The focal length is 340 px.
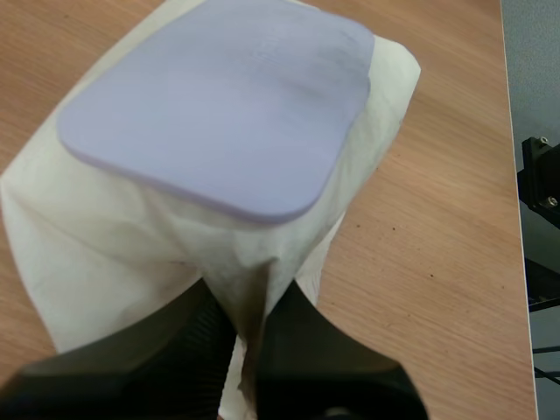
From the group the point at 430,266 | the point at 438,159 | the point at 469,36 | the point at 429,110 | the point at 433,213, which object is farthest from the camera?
the point at 469,36

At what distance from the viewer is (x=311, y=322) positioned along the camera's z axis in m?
0.08

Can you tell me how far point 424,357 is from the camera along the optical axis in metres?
0.17

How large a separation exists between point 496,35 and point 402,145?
0.27m

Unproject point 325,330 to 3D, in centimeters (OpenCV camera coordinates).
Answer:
(0.9, 2.8, 7.7)

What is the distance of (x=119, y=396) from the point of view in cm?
4.5

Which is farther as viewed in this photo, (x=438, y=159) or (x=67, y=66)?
(x=438, y=159)

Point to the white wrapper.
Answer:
(113,235)

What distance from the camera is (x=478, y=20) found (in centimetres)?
39.4

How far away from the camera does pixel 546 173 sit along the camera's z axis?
0.29 meters

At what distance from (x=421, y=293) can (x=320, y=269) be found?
61mm

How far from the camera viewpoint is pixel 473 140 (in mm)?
276

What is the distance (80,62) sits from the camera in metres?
0.18

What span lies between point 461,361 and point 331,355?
0.15 metres

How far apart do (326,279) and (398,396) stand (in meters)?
0.13

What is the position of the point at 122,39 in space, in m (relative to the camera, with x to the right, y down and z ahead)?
(-0.097, -0.100, 0.199)

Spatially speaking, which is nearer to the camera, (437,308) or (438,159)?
(437,308)

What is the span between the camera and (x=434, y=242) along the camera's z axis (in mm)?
209
